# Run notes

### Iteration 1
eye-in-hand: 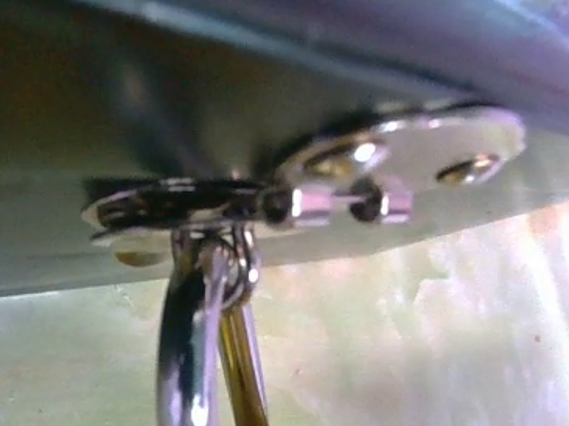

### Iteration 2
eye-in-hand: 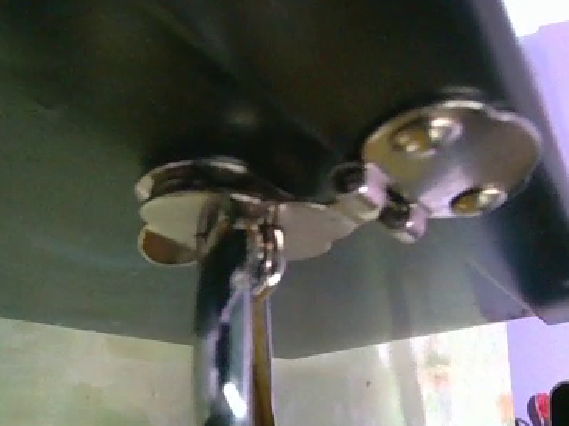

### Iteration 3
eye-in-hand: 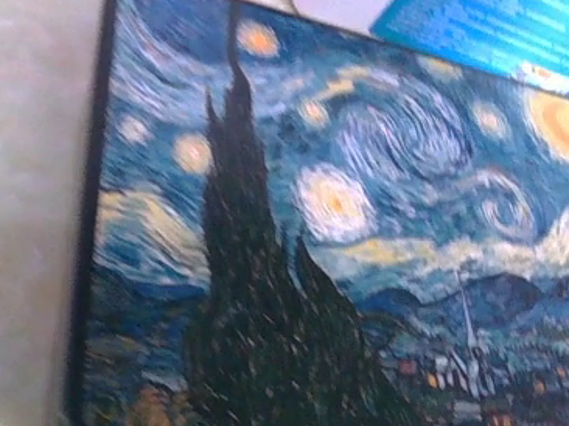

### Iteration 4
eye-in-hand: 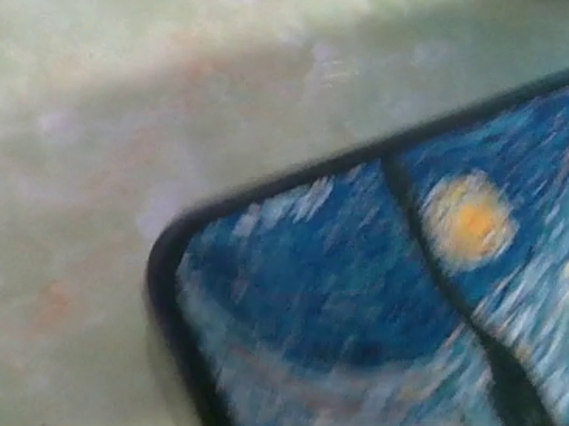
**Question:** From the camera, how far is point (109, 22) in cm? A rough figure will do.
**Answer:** 21

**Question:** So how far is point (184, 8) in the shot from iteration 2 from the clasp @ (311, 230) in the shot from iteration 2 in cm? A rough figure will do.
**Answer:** 4

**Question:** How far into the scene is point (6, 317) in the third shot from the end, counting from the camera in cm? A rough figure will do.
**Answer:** 12

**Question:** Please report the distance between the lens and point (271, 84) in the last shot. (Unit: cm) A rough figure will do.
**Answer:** 21

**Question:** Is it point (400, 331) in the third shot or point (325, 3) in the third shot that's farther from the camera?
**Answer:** point (325, 3) in the third shot

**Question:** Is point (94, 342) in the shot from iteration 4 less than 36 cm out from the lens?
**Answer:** yes

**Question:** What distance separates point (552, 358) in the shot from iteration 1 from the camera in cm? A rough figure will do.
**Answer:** 25

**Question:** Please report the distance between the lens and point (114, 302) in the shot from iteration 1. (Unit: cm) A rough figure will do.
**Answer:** 11

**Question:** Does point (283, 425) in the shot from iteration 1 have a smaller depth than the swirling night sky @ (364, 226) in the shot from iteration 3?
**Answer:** yes

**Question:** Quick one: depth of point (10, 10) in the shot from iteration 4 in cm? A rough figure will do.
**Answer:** 20

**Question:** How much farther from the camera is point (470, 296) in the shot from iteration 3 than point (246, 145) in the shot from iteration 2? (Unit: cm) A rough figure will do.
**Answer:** 16

